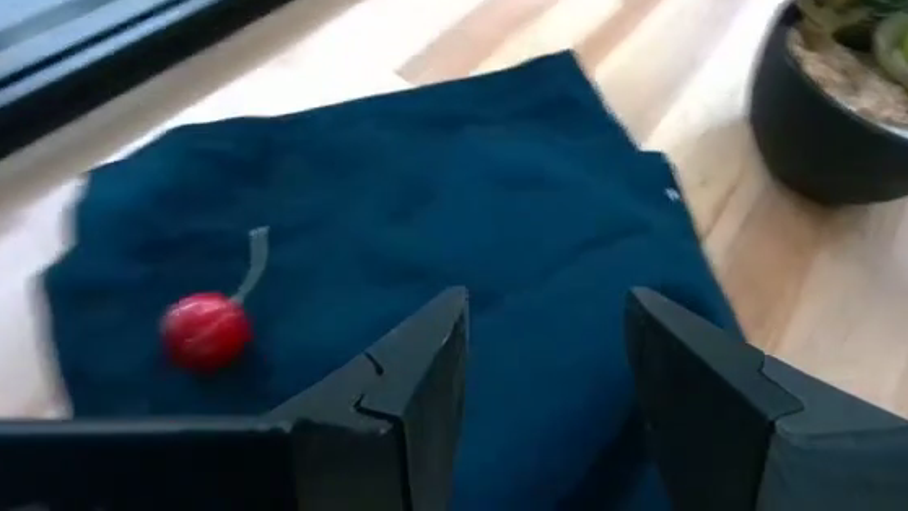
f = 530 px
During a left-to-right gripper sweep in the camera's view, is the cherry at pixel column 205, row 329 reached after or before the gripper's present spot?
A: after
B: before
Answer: B
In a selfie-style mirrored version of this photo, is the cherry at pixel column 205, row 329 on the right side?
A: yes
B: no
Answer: A
